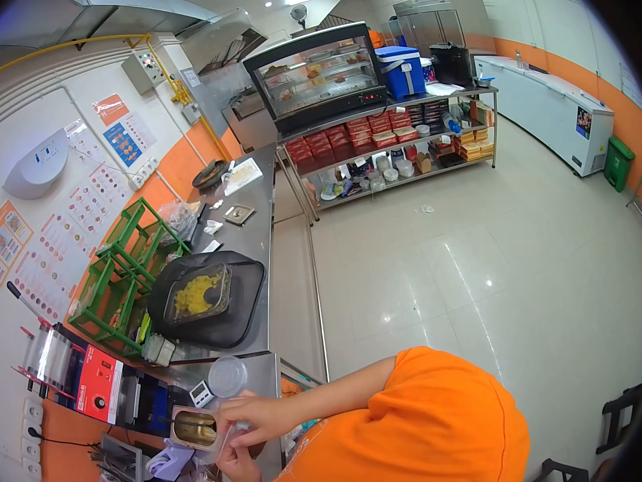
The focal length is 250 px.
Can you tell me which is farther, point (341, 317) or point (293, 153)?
point (293, 153)

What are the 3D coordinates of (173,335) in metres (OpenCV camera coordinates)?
(-0.531, 0.340, 0.728)

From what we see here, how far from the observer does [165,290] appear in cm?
79.7

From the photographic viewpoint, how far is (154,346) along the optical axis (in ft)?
2.137

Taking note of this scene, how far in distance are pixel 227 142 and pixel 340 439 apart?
2634 mm

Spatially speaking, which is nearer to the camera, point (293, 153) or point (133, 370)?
point (133, 370)

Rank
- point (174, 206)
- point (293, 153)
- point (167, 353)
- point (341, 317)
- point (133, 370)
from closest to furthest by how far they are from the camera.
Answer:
point (133, 370), point (167, 353), point (174, 206), point (341, 317), point (293, 153)

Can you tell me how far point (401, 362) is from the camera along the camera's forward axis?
0.326 metres

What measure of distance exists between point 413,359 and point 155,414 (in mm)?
801

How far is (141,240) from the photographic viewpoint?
3.160 feet

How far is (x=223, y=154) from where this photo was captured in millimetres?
2223

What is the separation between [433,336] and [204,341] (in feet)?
3.828

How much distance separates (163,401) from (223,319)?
38.2cm

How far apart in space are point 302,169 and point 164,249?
1.301 meters

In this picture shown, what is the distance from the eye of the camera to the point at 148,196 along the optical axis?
1.215 metres

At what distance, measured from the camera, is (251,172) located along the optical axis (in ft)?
4.451

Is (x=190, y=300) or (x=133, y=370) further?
(x=190, y=300)

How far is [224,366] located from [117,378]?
332mm

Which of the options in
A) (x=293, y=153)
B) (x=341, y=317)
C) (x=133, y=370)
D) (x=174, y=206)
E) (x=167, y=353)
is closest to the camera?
(x=133, y=370)

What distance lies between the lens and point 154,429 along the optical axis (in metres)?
0.450

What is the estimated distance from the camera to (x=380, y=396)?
0.739 feet

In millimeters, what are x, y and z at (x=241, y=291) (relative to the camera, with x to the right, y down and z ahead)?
(-285, 180, 842)

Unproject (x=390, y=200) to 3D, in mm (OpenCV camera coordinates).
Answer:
(606, -349, 2059)
